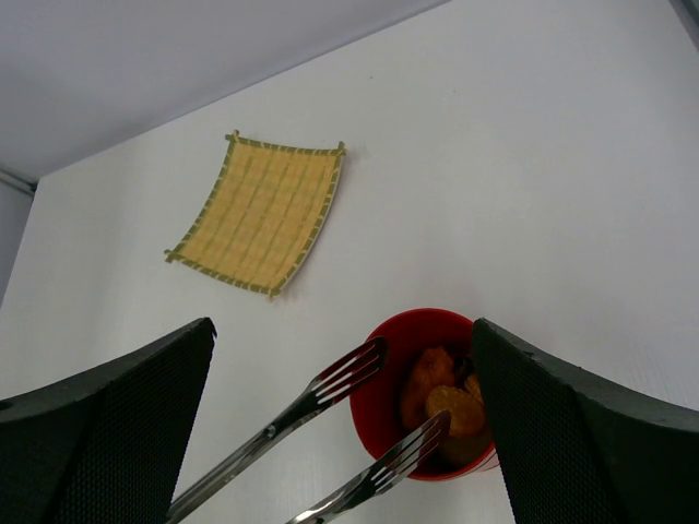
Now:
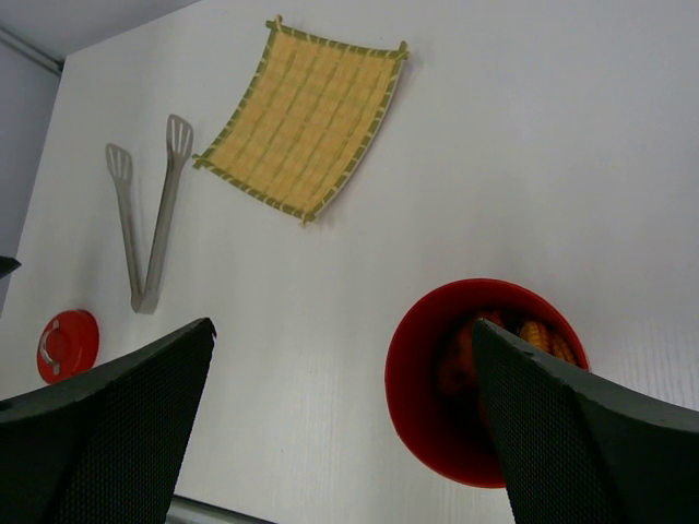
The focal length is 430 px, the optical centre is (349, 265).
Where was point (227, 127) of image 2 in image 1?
[195, 224]
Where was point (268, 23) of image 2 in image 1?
[227, 136]
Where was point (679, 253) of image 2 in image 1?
[580, 281]
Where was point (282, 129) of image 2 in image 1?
[245, 221]
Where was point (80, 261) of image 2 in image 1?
[52, 364]
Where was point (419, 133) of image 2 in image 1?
[363, 212]
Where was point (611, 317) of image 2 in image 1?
[538, 340]
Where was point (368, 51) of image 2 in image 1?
[313, 151]
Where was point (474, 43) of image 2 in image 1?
[398, 138]
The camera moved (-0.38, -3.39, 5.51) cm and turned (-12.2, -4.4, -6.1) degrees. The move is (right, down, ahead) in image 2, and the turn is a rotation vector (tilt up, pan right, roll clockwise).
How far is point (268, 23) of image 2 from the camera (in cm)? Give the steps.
In image 1: (227, 136)
Lens distortion: small
Corrected for the turn = (227, 136) rotated by (12.2, 4.4, 6.1) degrees = (273, 19)
Disparity in x = 273 - 268 = 5 px, too small to triangulate
Estimated depth ≈ 54.0 cm
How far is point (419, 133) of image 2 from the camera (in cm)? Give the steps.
In image 1: (363, 212)
Lens distortion: small
Corrected for the turn = (363, 212) rotated by (12.2, 4.4, 6.1) degrees = (409, 118)
Disparity in y = 118 - 133 = -15 px
Pixels from centre = 118 - 265 = -147 px
Depth = (focal length × move down - pixels from centre × move ahead) / disparity = (430 × (-3.39) - (-147) × 5.51) / (-15) = (-1457.7 - (-809.97)) / (-15) = -647.73 / (-15) = 43.2 cm
